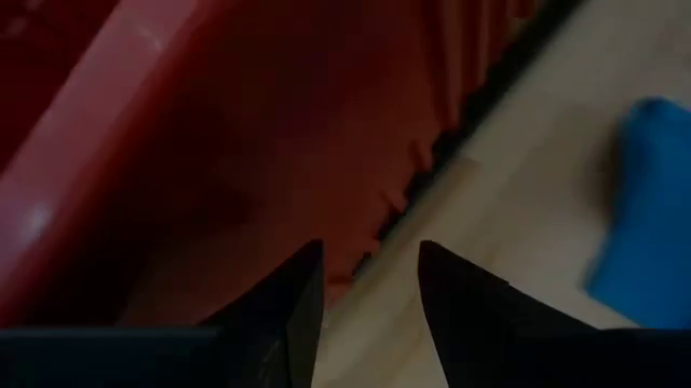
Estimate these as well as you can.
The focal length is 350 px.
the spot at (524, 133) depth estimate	26 cm
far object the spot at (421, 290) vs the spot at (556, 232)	the spot at (556, 232)
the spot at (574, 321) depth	6 cm
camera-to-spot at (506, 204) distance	25 cm
